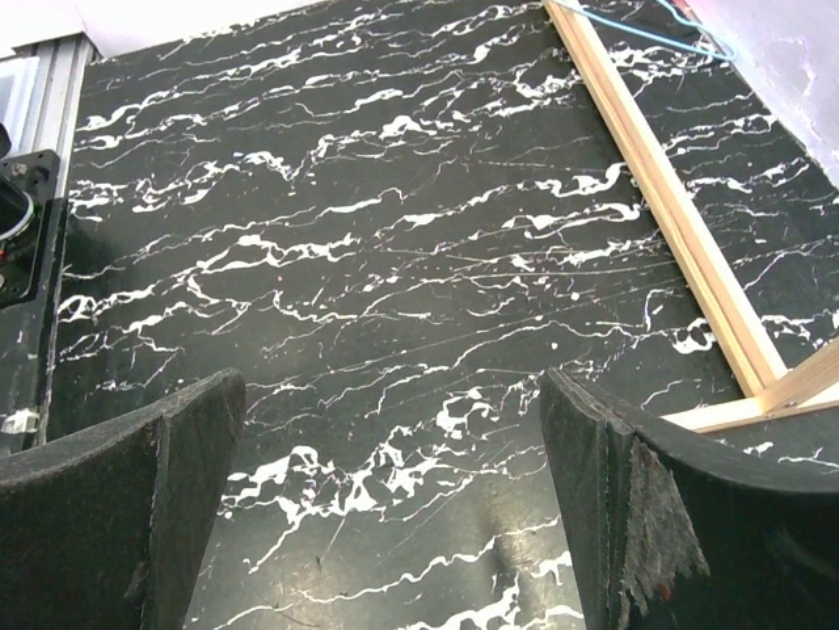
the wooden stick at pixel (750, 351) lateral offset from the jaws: 0.24 m right
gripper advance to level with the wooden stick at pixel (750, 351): 0.12 m
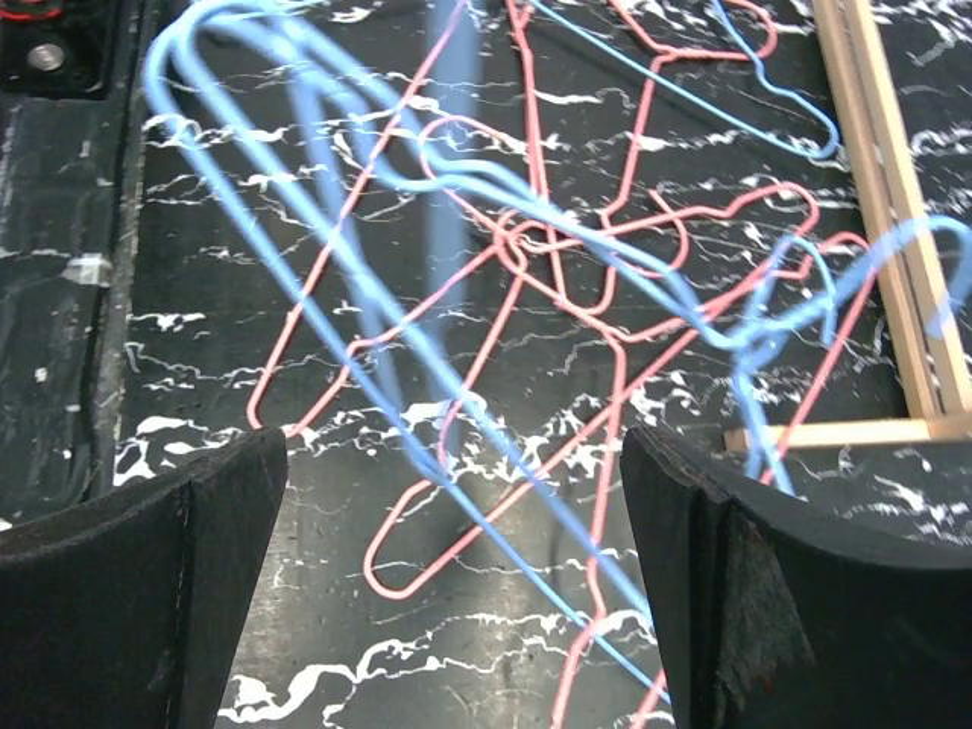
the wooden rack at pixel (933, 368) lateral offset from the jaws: 0.30 m right
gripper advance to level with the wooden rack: 0.16 m
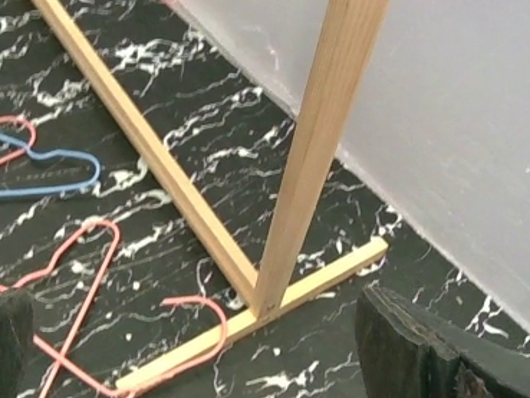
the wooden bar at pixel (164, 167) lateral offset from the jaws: 0.04 m left
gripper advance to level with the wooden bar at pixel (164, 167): 0.30 m
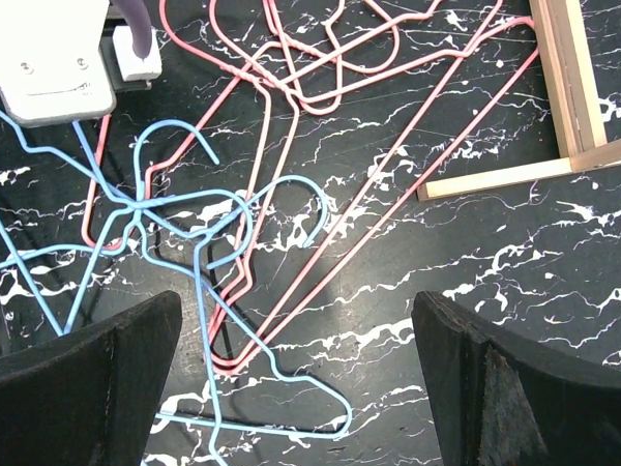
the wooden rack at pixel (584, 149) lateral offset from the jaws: 0.22 m right
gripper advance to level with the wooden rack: 0.18 m
